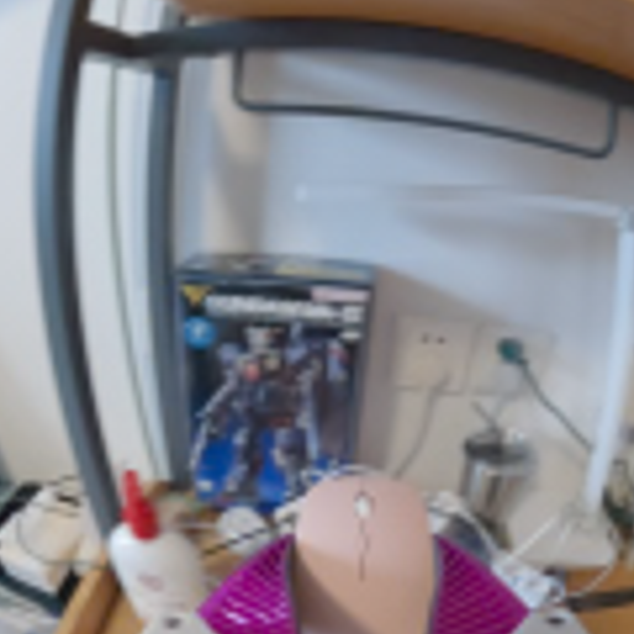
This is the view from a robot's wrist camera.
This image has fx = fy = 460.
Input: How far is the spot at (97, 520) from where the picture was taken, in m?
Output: 0.379
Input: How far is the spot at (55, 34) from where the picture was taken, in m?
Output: 0.231
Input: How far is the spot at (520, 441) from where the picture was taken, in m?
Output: 0.506
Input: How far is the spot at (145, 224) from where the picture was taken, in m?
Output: 0.466
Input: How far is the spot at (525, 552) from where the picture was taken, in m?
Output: 0.462
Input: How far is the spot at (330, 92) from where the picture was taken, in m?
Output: 0.443
